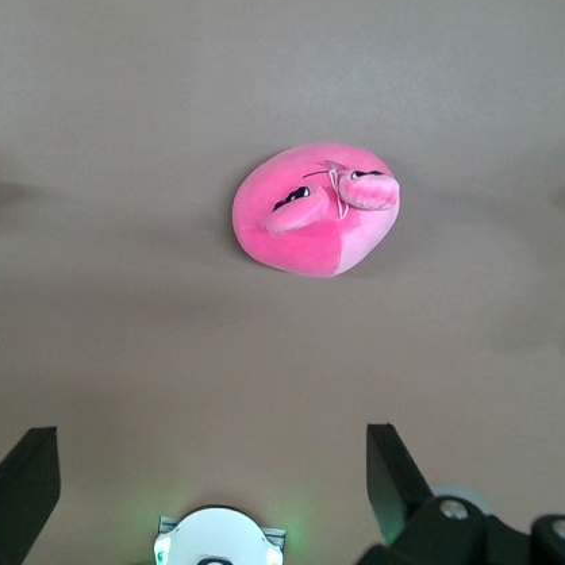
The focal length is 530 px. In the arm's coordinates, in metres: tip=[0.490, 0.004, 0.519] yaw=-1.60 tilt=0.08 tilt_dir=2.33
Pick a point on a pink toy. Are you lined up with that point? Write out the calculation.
Pink toy: pixel (315, 207)
Spot straight below the gripper: (255, 231)
Gap right in the image ≈ 0.060 m
Gap up in the image ≈ 0.033 m
Image right, in the arm's axes = (cos(yaw), sin(yaw)) = (cos(-1.60), sin(-1.60)) = (-0.029, -1.000)
Image up, in the arm's axes = (-sin(yaw), cos(yaw)) = (1.000, -0.029)
Move = gap right · image right + gap up · image up = 0.060 · (-0.029, -1.000) + 0.033 · (1.000, -0.029) = (0.031, -0.061) m
Goal = tip + move = (0.490, 0.004) + (0.031, -0.061) = (0.521, -0.057) m
Length of the move = √(0.031² + (-0.061)²) = 0.068 m
Lined up (within 0.02 m)? 0.068 ≥ 0.02, so no
